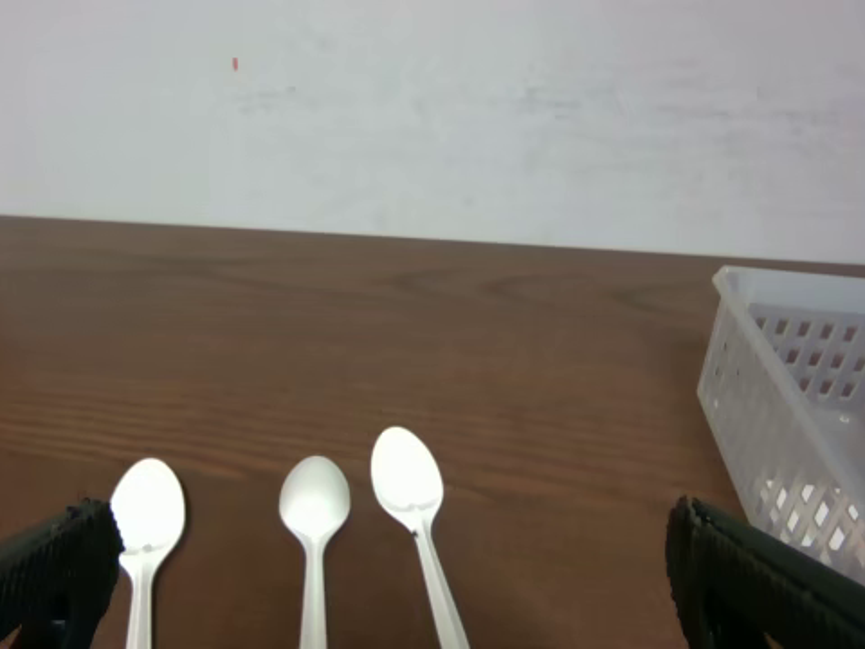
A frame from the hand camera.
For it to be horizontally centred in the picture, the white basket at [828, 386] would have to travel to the left.
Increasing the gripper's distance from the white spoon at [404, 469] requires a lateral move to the left.
